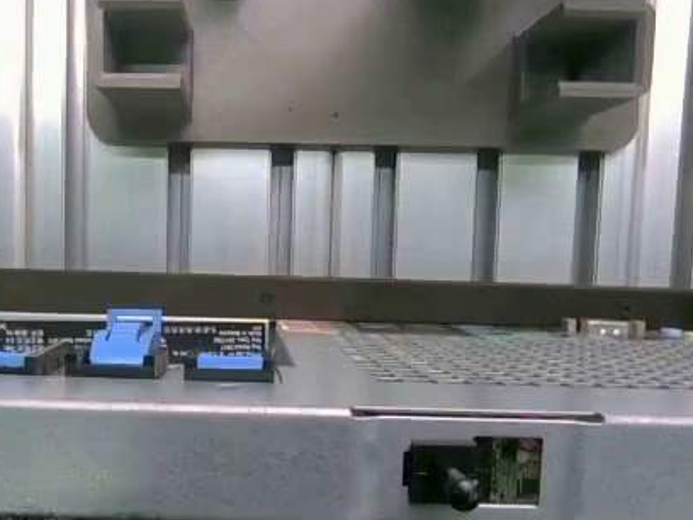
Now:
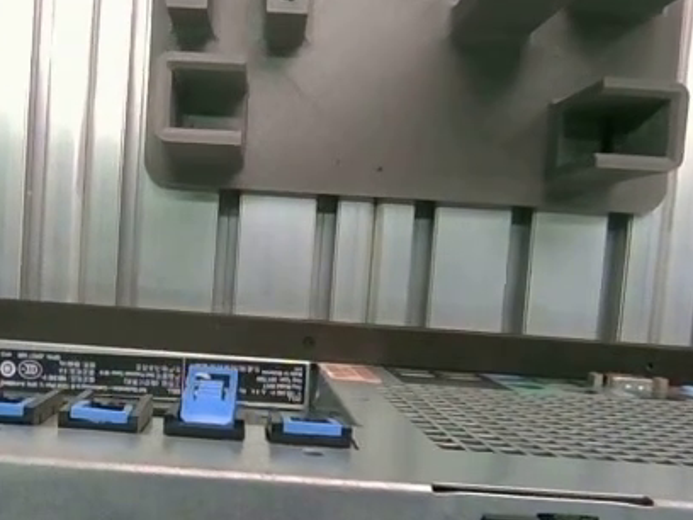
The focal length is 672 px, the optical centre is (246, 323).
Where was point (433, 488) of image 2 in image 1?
[353, 412]
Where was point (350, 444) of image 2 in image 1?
[275, 379]
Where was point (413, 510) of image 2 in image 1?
[331, 438]
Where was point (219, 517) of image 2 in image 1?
[111, 455]
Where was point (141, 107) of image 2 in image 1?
[82, 60]
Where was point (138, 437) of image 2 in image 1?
[40, 379]
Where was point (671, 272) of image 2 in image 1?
[647, 212]
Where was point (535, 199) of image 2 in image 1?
[501, 139]
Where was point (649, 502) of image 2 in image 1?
[600, 418]
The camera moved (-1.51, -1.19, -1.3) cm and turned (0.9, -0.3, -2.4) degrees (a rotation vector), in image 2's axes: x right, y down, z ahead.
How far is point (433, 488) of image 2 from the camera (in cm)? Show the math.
In image 1: (353, 412)
Lens distortion: small
Without the rotation = (353, 412) rotated by (-0.9, 0.3, 2.4) degrees = (353, 427)
Shift in x = 353 − 433 = -80 px
Pixels from centre = 353 − 246 = 107 px
Depth = (focal length × move right − pixels from centre × move ahead) ÷ shift = (672 × (-1.51) − 107 × (-1.3)) ÷ (-80) = (-1014.72 − (-139.1)) ÷ (-80) = -875.62 ÷ (-80) = 10.9 cm
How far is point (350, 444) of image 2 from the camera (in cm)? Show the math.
In image 1: (275, 379)
Lens distortion: small
Without the rotation = (275, 379) rotated by (-0.9, 0.3, 2.4) degrees = (276, 391)
Shift in x = 276 − 350 = -74 px
Pixels from centre = 276 − 246 = 30 px
Depth = (focal length × move right − pixels from centre × move ahead) ÷ shift = (672 × (-1.51) − 30 × (-1.3)) ÷ (-74) = (-1014.72 − (-39)) ÷ (-74) = -975.72 ÷ (-74) = 13.2 cm
